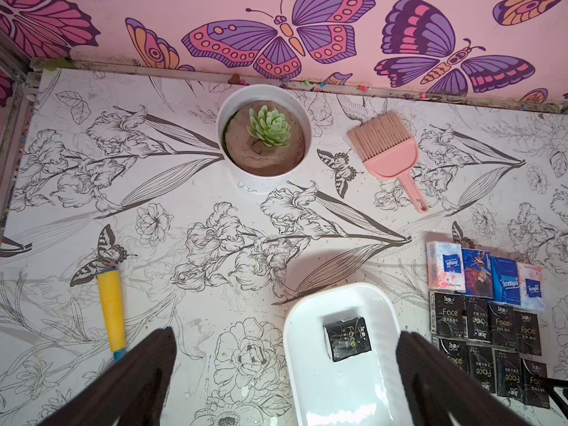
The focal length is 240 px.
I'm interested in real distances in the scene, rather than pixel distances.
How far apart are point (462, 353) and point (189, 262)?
45.3 centimetres

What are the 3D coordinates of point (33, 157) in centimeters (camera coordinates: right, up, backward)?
(-39.2, 8.1, -38.3)

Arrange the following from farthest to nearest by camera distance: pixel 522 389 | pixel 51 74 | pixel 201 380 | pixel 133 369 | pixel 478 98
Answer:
pixel 478 98 → pixel 51 74 → pixel 522 389 → pixel 201 380 → pixel 133 369

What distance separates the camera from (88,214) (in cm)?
37.6

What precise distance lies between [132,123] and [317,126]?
32.7 centimetres

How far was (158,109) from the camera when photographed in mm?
426

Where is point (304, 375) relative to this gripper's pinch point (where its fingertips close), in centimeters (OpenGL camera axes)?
(2.9, -18.1, -26.9)

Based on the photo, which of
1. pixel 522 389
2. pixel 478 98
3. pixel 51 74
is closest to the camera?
pixel 522 389

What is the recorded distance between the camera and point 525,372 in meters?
0.38

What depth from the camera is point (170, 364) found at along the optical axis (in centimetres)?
9.4

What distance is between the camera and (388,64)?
460 mm

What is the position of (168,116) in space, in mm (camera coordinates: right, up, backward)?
(-203, 160, -426)

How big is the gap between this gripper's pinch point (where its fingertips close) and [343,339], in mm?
302

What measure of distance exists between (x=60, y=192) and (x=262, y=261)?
0.33 meters

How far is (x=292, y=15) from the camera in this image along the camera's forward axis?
37.5 cm

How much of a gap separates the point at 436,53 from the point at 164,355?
0.58 m

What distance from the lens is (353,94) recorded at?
500 millimetres

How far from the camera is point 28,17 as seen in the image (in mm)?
379

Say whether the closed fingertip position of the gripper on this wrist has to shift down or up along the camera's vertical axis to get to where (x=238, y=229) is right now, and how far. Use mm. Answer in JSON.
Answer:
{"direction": "up", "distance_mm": 24}

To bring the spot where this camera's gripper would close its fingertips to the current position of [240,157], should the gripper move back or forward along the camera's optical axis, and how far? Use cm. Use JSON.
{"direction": "forward", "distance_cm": 22.6}

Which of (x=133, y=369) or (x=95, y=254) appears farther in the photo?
(x=95, y=254)

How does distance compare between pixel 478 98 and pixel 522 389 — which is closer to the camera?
pixel 522 389

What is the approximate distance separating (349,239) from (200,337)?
0.905 ft

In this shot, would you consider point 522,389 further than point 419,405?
Yes

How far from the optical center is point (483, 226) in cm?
45.6

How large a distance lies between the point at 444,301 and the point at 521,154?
0.37 metres

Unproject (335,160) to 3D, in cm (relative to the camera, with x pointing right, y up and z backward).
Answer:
(9.7, 9.2, -44.6)
